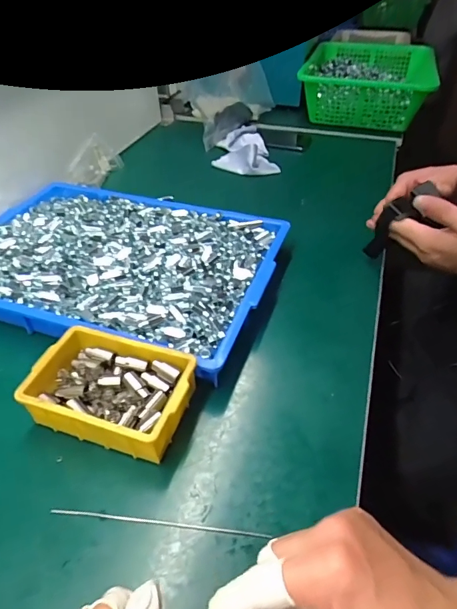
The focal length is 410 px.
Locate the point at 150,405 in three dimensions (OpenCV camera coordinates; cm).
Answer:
(-7.5, 9.7, 40.0)

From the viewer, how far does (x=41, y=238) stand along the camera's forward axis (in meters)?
0.563

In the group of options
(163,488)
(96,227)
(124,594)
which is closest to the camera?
(124,594)

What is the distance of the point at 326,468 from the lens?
0.378 m

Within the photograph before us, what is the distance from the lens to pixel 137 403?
39.6 cm

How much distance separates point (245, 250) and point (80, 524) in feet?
1.219

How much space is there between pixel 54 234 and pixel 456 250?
0.502m

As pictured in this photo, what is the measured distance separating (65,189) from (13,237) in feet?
0.530

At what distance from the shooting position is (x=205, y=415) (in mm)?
432

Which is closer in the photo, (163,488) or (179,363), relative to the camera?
(163,488)

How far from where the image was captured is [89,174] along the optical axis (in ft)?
2.625

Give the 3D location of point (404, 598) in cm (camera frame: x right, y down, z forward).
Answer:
(8.2, 13.7, 19.3)

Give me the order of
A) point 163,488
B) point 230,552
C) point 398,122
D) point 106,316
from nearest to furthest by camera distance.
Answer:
point 230,552, point 163,488, point 106,316, point 398,122

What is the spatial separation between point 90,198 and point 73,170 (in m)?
0.130

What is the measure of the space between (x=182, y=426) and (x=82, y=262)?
0.256 meters

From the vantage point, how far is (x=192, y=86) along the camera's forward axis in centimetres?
104.1

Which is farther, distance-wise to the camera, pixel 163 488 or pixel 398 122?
pixel 398 122

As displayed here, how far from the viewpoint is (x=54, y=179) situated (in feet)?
2.390

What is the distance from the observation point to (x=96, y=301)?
1.611 ft

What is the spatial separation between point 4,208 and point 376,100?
797 millimetres

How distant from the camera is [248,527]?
0.352 metres

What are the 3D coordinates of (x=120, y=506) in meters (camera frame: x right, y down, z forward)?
(-0.095, 0.176, 0.363)
